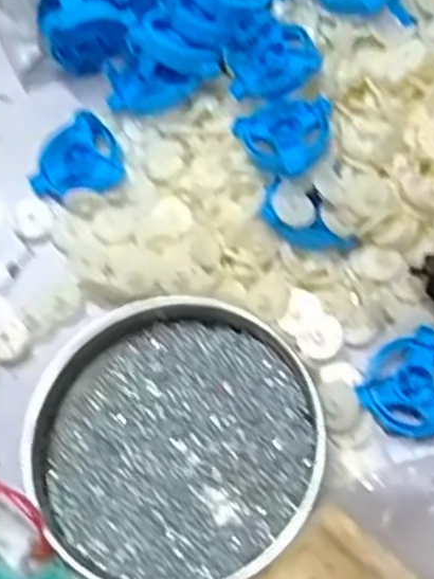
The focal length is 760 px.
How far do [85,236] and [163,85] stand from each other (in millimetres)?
100

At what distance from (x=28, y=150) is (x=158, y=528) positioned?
232mm

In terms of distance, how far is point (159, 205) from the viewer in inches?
16.99

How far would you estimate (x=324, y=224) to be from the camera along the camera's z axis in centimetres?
40.2

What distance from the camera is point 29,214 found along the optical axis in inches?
17.42

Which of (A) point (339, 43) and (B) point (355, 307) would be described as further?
(A) point (339, 43)

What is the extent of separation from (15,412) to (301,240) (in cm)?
17.1

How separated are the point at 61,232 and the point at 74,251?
0.016m

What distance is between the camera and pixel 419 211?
40.5cm

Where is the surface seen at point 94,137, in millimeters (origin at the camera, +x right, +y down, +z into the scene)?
(-70, -89, 444)

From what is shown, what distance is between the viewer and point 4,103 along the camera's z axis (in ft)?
1.578

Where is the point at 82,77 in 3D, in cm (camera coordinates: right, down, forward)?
(-8.3, -13.2, 47.5)

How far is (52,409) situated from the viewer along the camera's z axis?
384 mm

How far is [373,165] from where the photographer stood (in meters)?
0.409

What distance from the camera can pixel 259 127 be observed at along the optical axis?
1.360ft

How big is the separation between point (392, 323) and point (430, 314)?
21mm

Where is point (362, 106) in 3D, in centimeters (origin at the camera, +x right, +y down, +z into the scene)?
(8.2, -10.3, 41.7)

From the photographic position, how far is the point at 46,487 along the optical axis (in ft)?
1.242

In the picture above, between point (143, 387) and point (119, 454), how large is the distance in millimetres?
34
